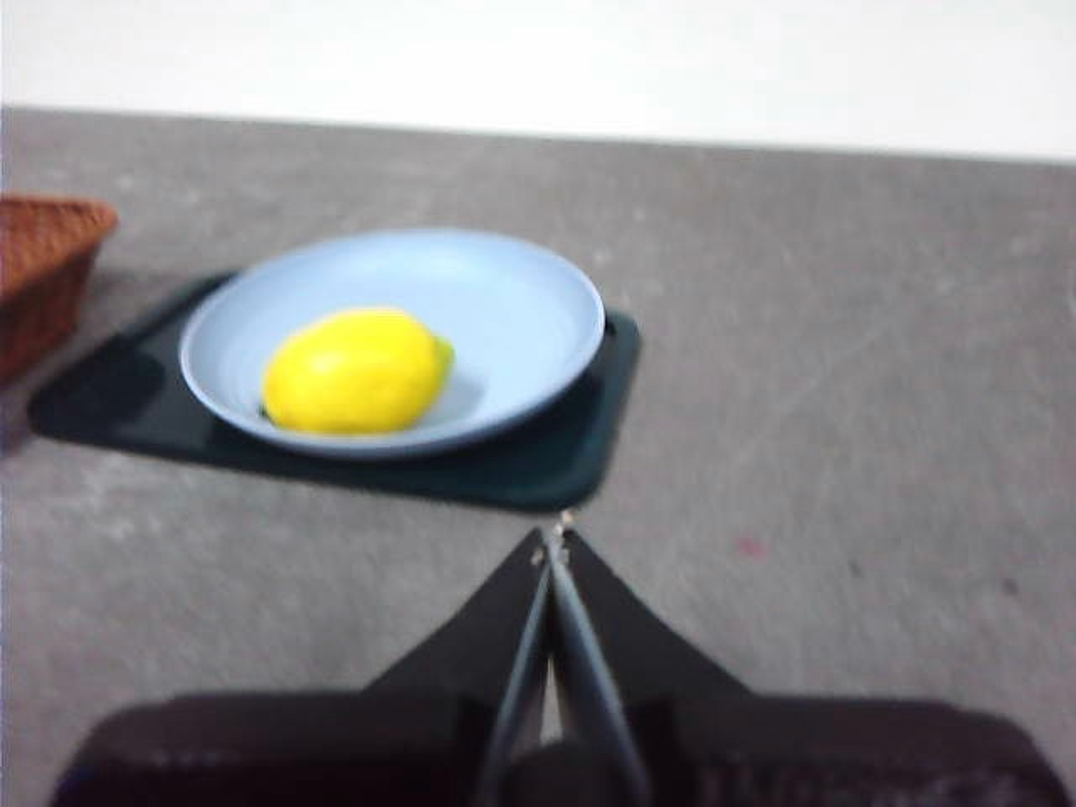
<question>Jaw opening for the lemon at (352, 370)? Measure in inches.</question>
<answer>2.9</answer>
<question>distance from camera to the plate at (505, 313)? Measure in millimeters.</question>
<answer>407</answer>
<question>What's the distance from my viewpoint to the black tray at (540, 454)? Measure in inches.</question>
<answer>12.8</answer>
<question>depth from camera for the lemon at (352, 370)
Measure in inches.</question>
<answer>11.7</answer>
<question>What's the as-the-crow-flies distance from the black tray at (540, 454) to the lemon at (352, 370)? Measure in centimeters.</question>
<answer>8.6</answer>
